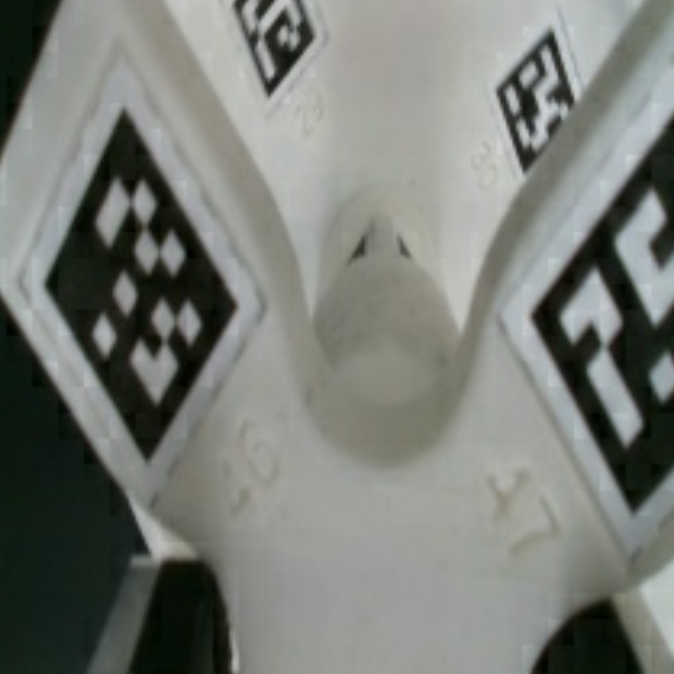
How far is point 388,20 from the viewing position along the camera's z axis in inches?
6.53

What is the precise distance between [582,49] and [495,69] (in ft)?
0.090

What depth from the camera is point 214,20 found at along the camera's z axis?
0.169m

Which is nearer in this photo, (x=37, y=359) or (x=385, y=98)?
(x=385, y=98)

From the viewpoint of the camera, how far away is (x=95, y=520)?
214 millimetres

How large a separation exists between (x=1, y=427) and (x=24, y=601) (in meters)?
0.046

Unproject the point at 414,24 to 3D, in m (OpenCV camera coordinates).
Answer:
(0.025, -0.057, 0.165)

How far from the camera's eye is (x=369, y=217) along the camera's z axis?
0.159m

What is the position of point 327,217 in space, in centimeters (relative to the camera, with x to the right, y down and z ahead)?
(-0.3, -2.4, 17.9)

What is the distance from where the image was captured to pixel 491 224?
17.6 centimetres

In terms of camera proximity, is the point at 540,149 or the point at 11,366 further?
the point at 11,366

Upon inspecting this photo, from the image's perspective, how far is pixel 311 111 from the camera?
17.3cm

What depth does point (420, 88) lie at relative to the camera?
169 millimetres

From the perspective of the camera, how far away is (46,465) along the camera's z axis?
0.693 ft

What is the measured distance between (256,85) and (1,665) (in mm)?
189

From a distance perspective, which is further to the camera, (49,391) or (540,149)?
(49,391)

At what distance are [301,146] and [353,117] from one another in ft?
0.061

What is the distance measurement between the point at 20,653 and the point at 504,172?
9.18 inches

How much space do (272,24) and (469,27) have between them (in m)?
0.064

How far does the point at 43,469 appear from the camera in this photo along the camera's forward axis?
0.694ft

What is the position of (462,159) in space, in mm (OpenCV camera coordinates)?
(43, -34, 172)
